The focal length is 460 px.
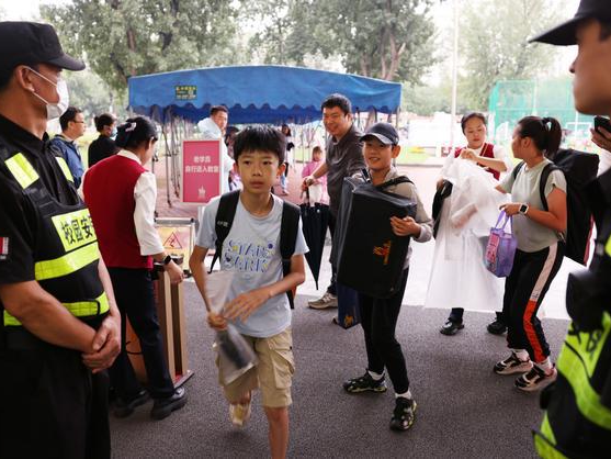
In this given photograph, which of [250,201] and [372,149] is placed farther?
[372,149]

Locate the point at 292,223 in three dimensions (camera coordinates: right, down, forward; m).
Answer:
(-0.06, -0.03, 2.13)

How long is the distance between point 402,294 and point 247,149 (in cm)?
123

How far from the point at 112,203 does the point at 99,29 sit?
15.0 m

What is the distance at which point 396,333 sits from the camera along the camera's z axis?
13.3ft

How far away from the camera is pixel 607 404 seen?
742mm

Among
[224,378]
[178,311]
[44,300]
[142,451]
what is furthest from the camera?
[178,311]

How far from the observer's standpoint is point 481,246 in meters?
3.76

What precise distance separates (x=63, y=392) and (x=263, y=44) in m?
21.5

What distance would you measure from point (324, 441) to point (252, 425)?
439mm

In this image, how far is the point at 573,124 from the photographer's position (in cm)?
1671

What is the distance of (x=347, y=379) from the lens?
329cm

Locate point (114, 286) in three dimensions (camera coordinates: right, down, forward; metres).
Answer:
(-1.11, 0.33, 2.70)

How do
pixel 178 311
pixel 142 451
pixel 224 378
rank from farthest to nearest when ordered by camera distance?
1. pixel 178 311
2. pixel 142 451
3. pixel 224 378

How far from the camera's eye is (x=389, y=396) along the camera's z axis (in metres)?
3.06

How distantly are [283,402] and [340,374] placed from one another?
1.33 m

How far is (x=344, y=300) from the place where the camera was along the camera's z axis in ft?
11.1

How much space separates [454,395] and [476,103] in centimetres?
2641

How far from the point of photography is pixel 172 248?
493 cm

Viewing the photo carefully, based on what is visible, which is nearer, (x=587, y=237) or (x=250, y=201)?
(x=250, y=201)

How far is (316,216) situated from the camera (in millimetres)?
4692

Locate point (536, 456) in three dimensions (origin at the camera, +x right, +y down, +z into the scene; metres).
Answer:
(1.26, 1.23, 2.53)
